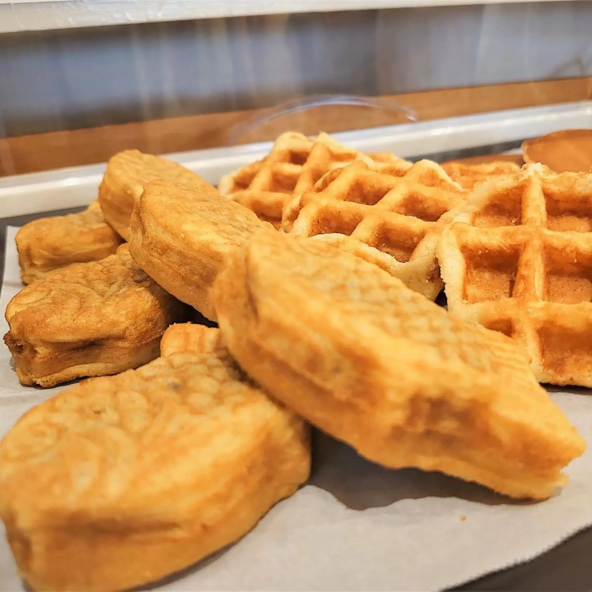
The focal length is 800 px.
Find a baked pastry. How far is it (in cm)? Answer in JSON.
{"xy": [390, 366], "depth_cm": 24.0}
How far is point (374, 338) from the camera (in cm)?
24.1
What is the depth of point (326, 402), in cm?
25.4
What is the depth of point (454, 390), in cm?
24.6
